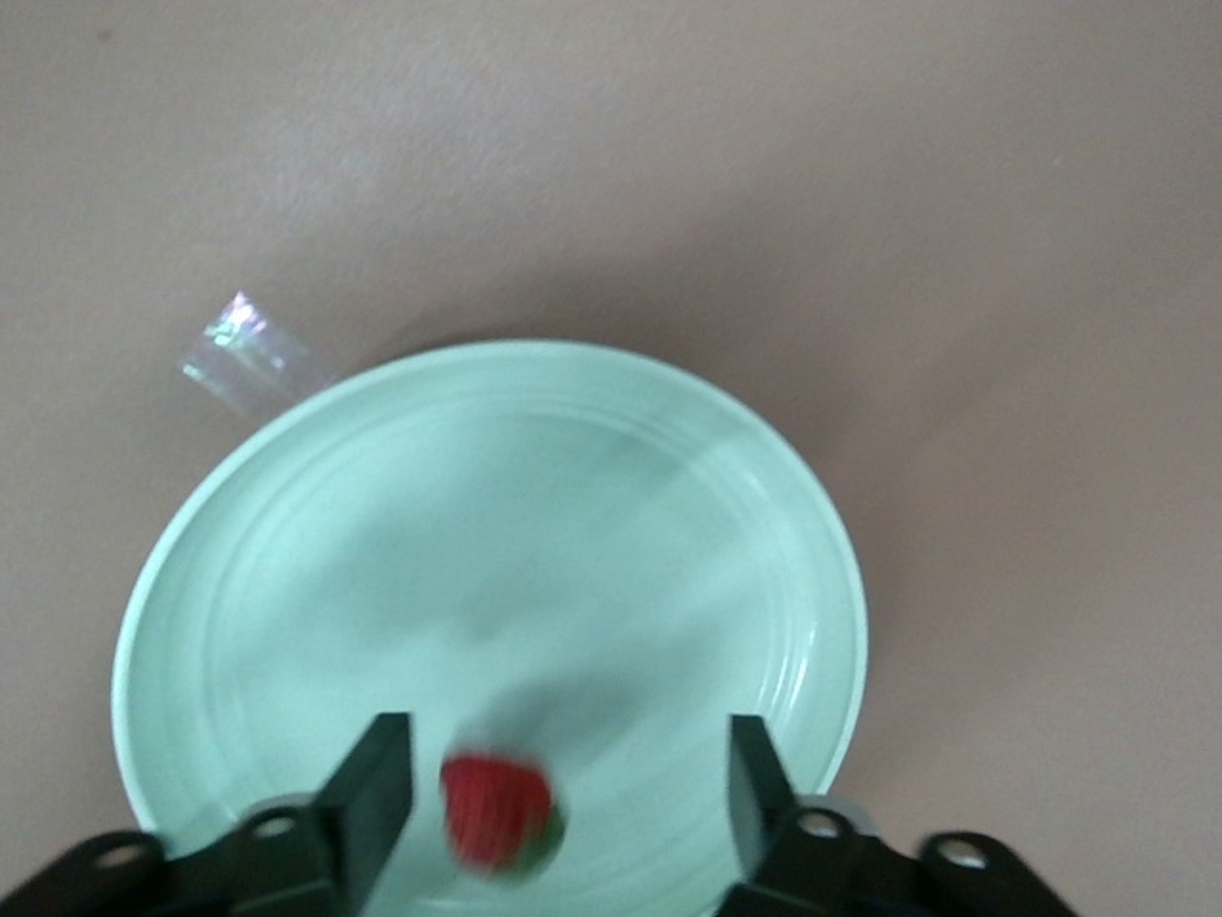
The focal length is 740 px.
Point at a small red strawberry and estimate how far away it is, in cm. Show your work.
Pixel: (499, 810)
Edges: (493, 756), (505, 870)
Apparent size = √((505 − 493)² + (870 − 756)²) = 115 px
True size ≈ 2.9 cm
Depth = focal length × true size ÷ apparent size = 740 × 2.9 ÷ 115 = 18.7 cm
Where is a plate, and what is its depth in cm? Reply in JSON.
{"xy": [476, 574], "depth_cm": 20.6}
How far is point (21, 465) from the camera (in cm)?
18.0
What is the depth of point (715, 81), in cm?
19.0
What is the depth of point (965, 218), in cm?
21.4
